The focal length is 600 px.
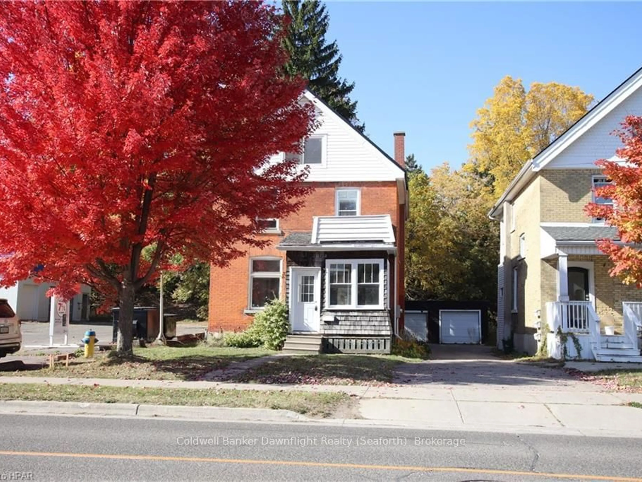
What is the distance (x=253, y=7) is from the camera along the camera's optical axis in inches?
513

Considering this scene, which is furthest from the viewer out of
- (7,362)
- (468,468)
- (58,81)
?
(7,362)

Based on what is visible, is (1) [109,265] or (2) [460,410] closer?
(2) [460,410]

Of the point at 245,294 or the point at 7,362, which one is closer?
the point at 7,362

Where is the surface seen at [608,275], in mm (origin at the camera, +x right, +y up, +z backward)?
(9230, -1099, -19154)

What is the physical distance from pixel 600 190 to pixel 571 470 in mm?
8873

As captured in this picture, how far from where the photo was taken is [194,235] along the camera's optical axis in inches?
538

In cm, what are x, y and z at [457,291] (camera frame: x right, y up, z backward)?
(825, -304, -3592)

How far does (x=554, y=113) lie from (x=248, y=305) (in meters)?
26.4

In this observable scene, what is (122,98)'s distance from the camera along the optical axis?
10.9m

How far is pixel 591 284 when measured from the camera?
19.5 metres

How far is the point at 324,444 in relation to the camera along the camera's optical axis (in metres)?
7.55

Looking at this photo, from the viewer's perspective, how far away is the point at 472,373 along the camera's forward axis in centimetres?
1461

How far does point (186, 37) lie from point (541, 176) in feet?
42.9

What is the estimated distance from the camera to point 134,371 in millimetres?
13096

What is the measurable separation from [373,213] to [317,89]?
2554cm

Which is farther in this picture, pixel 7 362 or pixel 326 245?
pixel 326 245

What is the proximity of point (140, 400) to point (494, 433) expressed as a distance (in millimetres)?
5735

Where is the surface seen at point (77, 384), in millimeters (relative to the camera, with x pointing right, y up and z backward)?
(-4740, -2794, -11579)

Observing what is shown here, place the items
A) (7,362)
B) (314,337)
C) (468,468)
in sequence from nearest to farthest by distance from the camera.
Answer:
(468,468) → (7,362) → (314,337)

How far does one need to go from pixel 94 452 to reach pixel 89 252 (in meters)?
5.71

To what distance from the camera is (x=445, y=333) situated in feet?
102

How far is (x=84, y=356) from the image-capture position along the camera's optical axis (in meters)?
16.1
